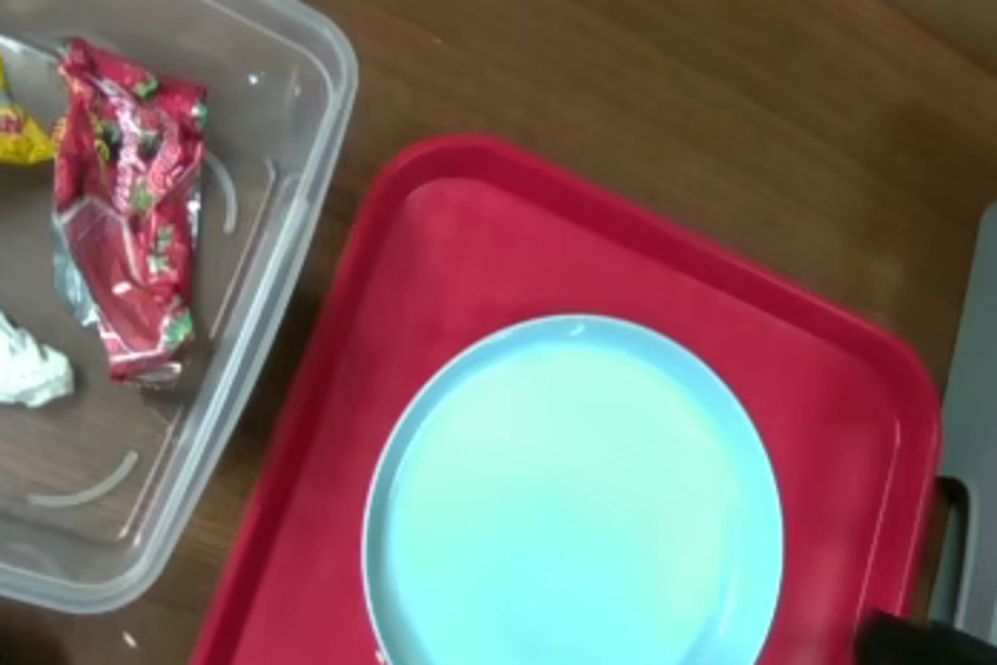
Width of the red wrapper please. Use a full sentence.
Edge to edge, the red wrapper spans 4.6 centimetres.
What's the span of the red wrapper along its longest direction? Use a full sentence.
Physically, the red wrapper is about 11.0 centimetres in length.
